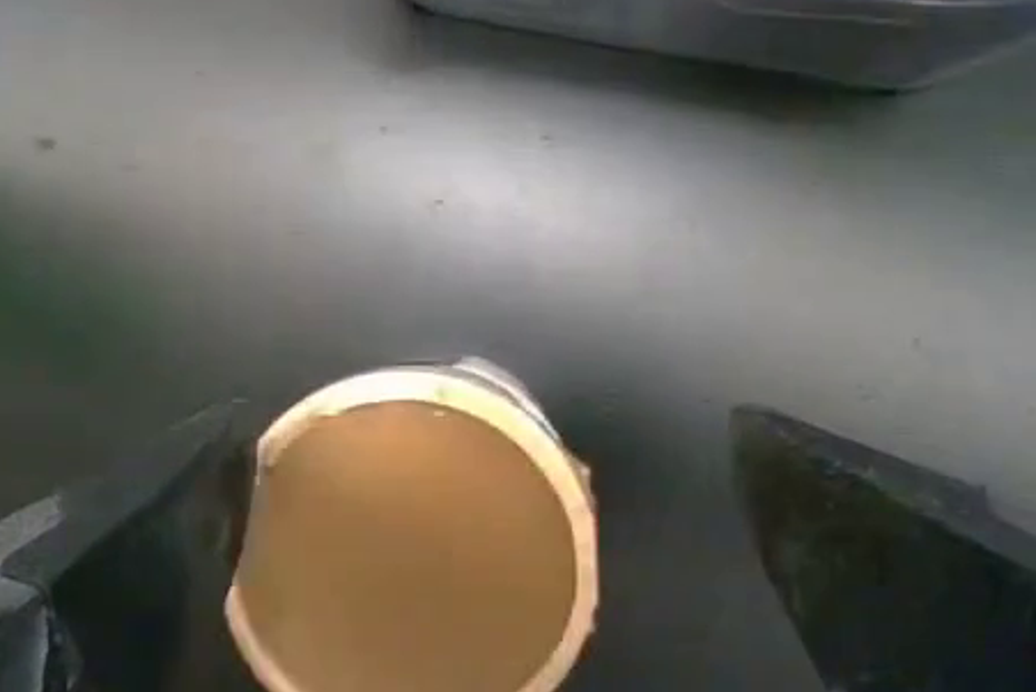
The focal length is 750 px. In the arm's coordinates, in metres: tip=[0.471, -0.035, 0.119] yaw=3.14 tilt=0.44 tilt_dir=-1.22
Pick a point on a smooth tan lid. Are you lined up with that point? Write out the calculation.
Smooth tan lid: at (412, 596)
Spot straight below the gripper: (499, 436)
Error right in the image: about -0.012 m
Error up in the image: about -0.023 m
Image right, in the arm's axes = (cos(yaw), sin(yaw)) = (cos(3.14), sin(3.14)) = (-1.000, 0.002)
Image up, in the arm's axes = (-sin(yaw), cos(yaw)) = (-0.002, -1.000)
Move = error right * image right + error up * image up = -0.012 * (-1.000, 0.002) + (-0.023) * (-0.002, -1.000) = (0.012, 0.023) m
Target = tip + move = (0.471, -0.035) + (0.012, 0.023) = (0.483, -0.012) m
Distance to move = sqrt(0.012^2 + 0.023^2) = 0.026 m
Lined up (within 0.02 m)? 0.026 >= 0.02, so no
